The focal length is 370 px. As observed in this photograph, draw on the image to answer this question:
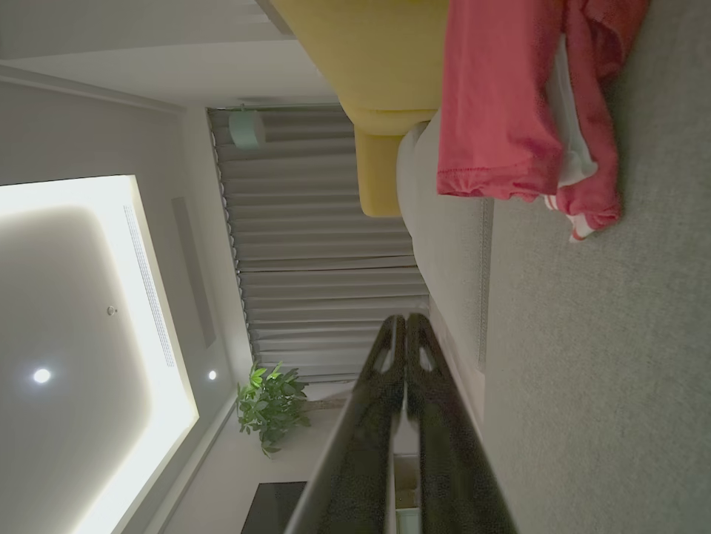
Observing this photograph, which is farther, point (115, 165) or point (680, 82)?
point (115, 165)

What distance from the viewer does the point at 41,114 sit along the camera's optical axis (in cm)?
225.9

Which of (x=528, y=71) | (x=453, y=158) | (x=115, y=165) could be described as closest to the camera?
(x=528, y=71)

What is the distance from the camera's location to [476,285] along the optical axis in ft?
1.939

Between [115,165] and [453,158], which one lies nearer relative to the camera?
[453,158]

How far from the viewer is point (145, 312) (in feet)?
9.668

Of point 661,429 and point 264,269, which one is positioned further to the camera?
point 264,269

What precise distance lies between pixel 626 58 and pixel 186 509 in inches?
140.84

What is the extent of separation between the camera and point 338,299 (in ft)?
13.111

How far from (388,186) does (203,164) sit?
6.108 ft

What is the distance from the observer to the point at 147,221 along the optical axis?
122.43 inches

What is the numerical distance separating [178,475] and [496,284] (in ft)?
11.677

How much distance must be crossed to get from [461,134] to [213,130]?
380.6 centimetres

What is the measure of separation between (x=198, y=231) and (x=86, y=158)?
128.6 centimetres

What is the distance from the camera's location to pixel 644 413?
0.448 feet

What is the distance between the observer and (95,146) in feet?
8.650

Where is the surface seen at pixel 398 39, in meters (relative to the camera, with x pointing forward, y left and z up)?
(0.605, -0.071, 0.363)

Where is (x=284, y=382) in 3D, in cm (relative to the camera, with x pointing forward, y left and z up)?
(353.5, 67.9, -110.6)

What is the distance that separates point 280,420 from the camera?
11.208 feet

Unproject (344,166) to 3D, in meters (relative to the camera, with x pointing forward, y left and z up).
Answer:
(3.622, 0.091, 0.954)

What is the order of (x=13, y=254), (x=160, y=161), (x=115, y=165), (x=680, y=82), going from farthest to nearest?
(x=160, y=161)
(x=115, y=165)
(x=13, y=254)
(x=680, y=82)

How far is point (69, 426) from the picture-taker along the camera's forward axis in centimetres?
222.8

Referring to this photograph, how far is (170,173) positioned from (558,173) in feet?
12.262
